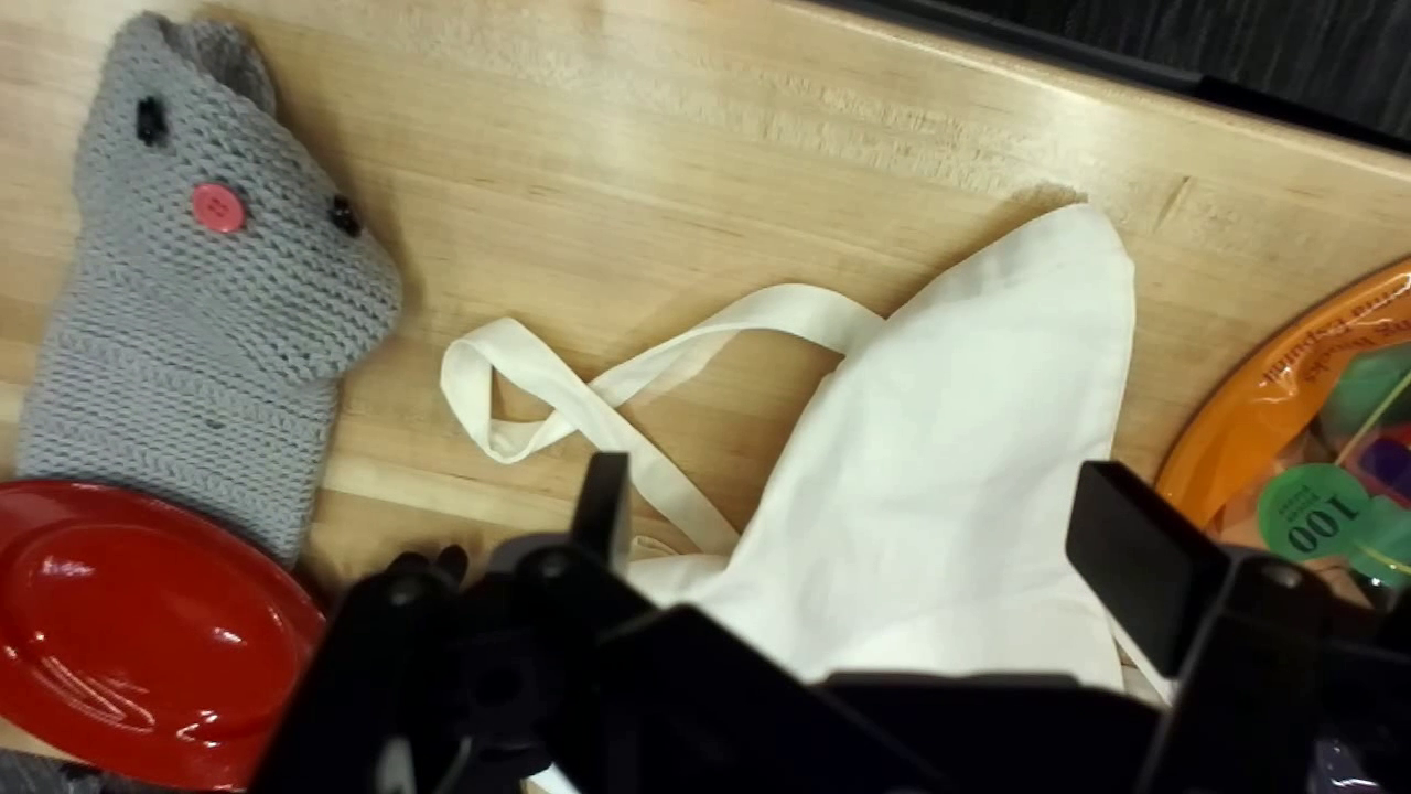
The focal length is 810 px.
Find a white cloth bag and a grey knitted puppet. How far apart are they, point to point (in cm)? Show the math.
White cloth bag: at (898, 571), depth ~ 39.5 cm
Grey knitted puppet: at (233, 296), depth ~ 32.8 cm
Offset in the image plane ~ 31.3 cm
Depth offset = 39.5 - 32.8 = 6.7 cm
Total distance = sqrt(offset in the image plane**2 + depth offset**2) = sqrt(31.3**2 + 6.7**2) = 32.0 cm
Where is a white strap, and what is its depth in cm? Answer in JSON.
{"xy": [800, 310], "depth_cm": 35.8}
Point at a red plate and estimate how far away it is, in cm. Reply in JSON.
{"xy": [159, 624], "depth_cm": 48.4}
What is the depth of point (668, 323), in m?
0.375
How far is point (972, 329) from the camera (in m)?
0.330
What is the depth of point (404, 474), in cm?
42.9
